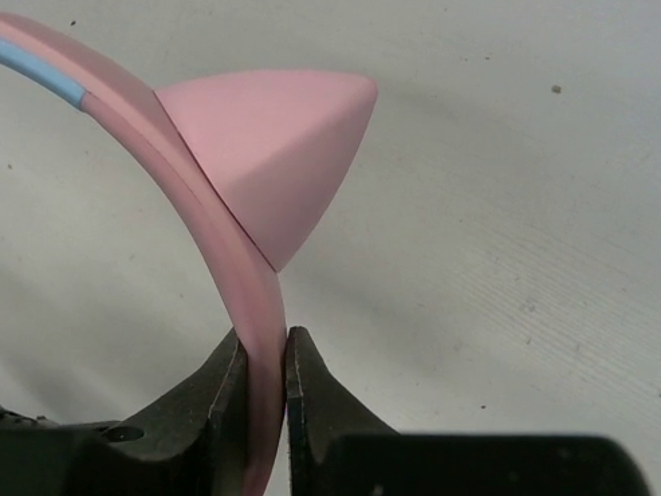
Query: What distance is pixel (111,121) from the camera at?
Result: 104 millimeters
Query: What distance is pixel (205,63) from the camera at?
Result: 489 millimeters
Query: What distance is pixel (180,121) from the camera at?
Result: 112 millimeters
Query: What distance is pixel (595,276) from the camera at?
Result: 362 millimeters
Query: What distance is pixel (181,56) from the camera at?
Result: 499 millimeters
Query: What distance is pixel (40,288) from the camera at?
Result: 508 millimeters
